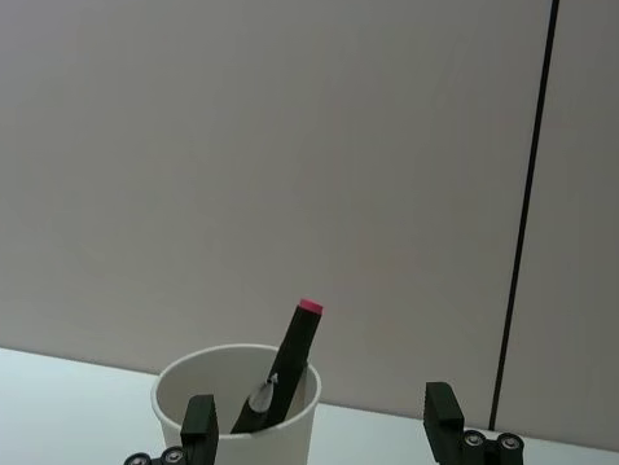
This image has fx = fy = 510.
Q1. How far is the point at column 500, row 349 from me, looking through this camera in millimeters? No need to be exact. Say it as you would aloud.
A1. Three hundred ninety-three millimetres

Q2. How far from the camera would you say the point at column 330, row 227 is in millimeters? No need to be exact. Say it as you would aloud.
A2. Three hundred ninety-five millimetres

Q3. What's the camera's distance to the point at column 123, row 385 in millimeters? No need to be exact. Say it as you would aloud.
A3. Four hundred fifty-seven millimetres

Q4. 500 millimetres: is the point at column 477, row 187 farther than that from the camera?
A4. No

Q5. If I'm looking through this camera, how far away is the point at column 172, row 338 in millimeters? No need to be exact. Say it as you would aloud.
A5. Four hundred sixty-five millimetres

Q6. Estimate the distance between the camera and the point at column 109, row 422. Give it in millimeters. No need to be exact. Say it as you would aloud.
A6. Four hundred thirteen millimetres

